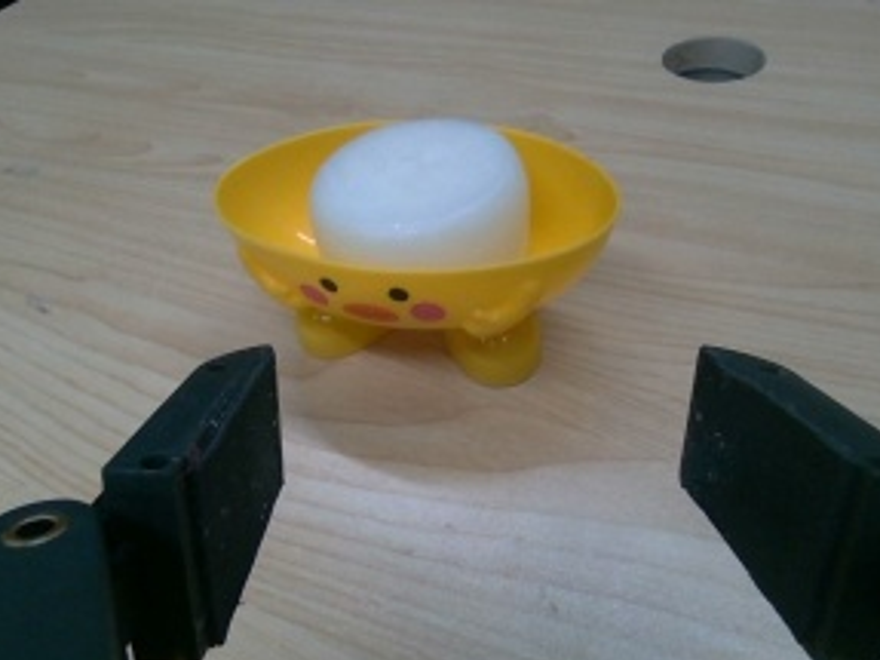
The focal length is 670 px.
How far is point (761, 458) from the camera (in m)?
0.086
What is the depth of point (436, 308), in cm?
18.4
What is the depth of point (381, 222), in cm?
18.1
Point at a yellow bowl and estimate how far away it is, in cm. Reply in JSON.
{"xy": [354, 299], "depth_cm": 18.7}
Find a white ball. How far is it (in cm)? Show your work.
Pixel: (421, 188)
Edge pixels: (311, 193), (525, 193)
Size in the image = 525 - 311 = 214 px
Actual size ≈ 6.2 cm
Distance = focal length · actual size / size in the image = 670 · 6.2 / 214 = 19.4 cm
